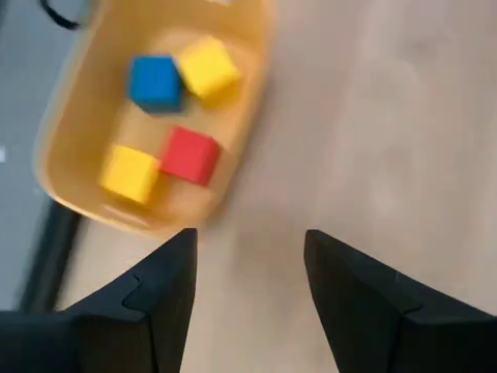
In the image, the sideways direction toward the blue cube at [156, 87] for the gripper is left.
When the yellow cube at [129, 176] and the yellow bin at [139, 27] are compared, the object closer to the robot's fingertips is the yellow cube.
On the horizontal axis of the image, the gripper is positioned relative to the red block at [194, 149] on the right.
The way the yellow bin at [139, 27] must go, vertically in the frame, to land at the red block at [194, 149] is down.
